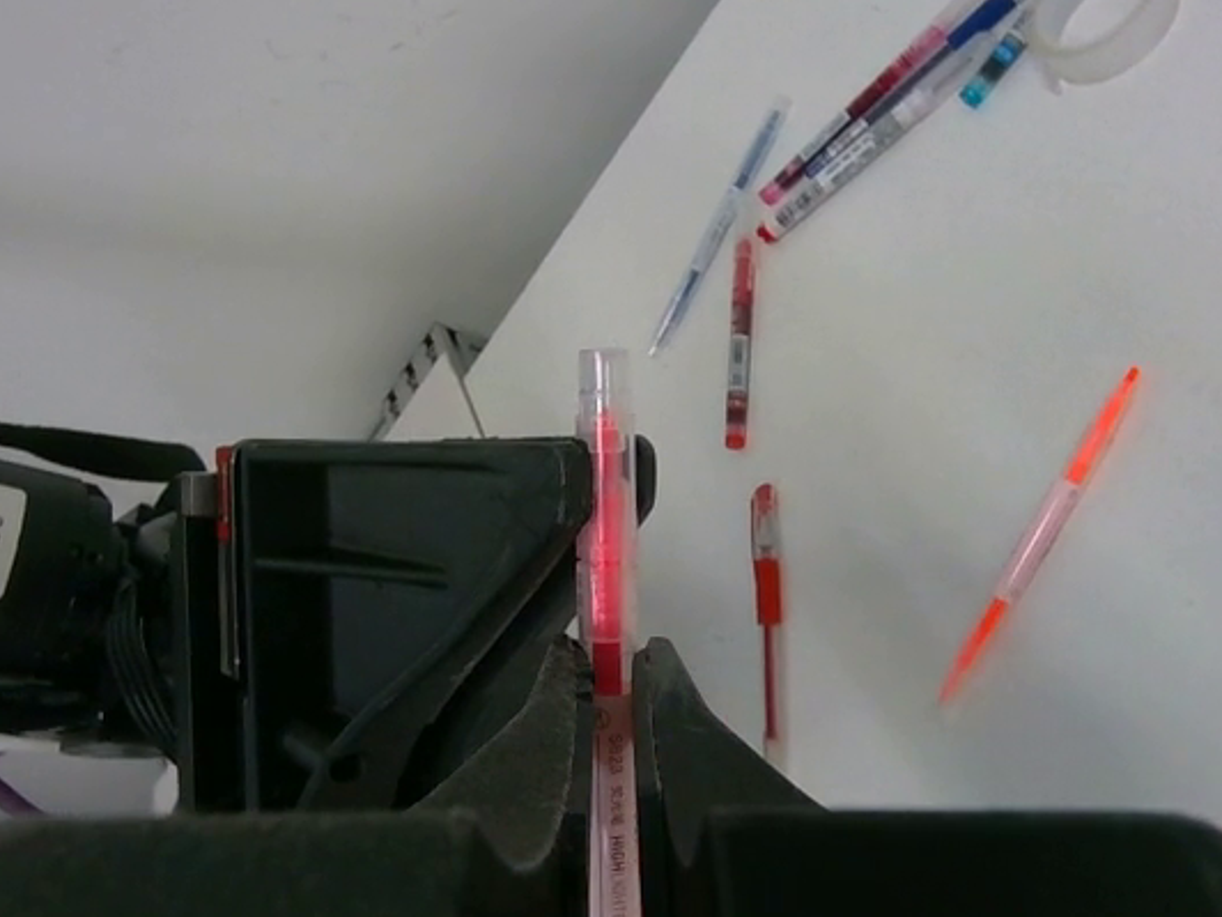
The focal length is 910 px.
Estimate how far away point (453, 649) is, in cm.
15.8
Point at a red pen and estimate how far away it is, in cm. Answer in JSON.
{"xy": [763, 502], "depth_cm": 41.9}
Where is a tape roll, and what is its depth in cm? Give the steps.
Location: (1085, 60)
Edges: (1032, 20), (1172, 20)
Apparent span = 1172 - 1032 = 140 px
Real span ≈ 5.0 cm
Distance from the camera = focal length × real span / apparent span = 910 × 5.0 / 140 = 32.5 cm
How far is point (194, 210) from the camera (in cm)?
61.4
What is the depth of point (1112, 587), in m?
0.303
